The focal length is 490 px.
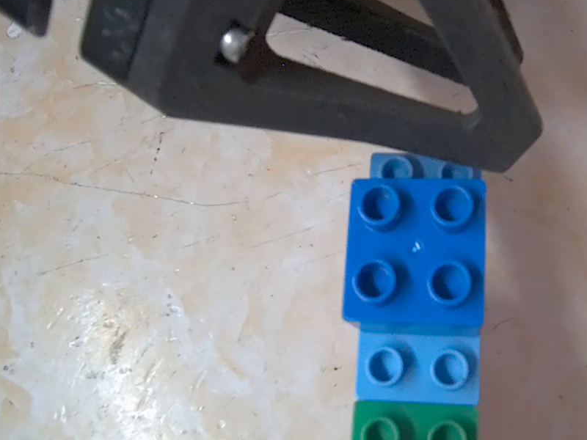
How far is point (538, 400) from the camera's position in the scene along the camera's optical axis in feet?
0.574

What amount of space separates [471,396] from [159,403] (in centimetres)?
15.4

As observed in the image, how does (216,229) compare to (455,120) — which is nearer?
(455,120)

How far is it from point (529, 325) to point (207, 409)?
0.138 metres

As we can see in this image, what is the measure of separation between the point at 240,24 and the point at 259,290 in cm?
13.8

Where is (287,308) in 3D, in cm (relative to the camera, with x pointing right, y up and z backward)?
(-0.1, -3.6, -21.8)

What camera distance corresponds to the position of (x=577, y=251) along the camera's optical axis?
0.192 meters

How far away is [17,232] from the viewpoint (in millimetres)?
266

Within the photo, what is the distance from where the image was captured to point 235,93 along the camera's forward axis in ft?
0.359

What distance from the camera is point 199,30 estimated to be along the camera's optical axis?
10.2 centimetres

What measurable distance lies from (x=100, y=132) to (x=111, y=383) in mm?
117

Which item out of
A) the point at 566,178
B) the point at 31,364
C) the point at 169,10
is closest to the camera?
the point at 169,10

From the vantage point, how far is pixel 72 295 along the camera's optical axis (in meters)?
0.247

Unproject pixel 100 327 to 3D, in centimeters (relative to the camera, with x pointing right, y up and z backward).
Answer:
(-8.0, -4.5, -23.7)

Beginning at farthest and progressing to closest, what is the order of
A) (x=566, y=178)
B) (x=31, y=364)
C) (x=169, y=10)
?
(x=31, y=364) → (x=566, y=178) → (x=169, y=10)

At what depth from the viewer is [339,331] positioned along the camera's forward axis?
20.8 centimetres

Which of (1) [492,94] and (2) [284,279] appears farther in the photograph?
(2) [284,279]

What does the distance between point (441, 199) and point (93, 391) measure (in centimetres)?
18.0

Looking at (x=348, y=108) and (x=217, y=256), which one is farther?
(x=217, y=256)

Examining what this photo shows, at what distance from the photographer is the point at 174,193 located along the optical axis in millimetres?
254

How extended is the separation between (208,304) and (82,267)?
0.062 meters

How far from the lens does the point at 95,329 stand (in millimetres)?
238

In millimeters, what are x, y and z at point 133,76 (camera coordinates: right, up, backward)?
(-29, 25, -109)
